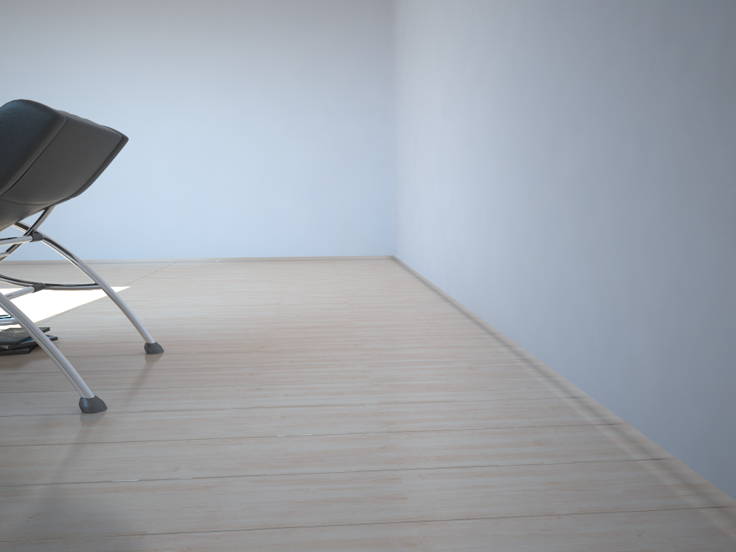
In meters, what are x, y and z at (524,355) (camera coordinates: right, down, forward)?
(0.63, 0.32, 2.59)

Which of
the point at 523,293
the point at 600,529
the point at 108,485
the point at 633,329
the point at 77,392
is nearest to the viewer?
the point at 600,529

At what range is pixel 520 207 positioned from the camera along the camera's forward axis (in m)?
2.60

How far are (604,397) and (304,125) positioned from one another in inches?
211

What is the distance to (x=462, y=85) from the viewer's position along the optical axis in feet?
11.8

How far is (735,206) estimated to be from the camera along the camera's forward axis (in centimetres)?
127

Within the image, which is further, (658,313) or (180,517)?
(658,313)

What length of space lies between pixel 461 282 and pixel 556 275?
1481 mm

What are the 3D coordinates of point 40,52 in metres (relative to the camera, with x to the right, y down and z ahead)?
(-3.27, -2.24, 6.37)

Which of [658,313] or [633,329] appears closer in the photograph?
[658,313]

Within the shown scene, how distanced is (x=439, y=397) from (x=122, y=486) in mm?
1026

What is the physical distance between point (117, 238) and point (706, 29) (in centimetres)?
626

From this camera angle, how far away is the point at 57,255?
21.7 ft

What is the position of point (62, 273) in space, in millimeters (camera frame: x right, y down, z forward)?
(-2756, -23, 5757)

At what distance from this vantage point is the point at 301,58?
659cm

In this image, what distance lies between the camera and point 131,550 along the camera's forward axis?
1.19 meters

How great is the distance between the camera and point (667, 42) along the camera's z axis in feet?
4.94

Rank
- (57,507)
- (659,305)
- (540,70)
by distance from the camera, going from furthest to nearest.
(540,70) → (659,305) → (57,507)

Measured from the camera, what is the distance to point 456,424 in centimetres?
185

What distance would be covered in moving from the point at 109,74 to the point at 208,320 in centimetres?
416

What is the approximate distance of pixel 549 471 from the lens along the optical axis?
1.53 metres

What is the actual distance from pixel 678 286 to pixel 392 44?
18.8 ft
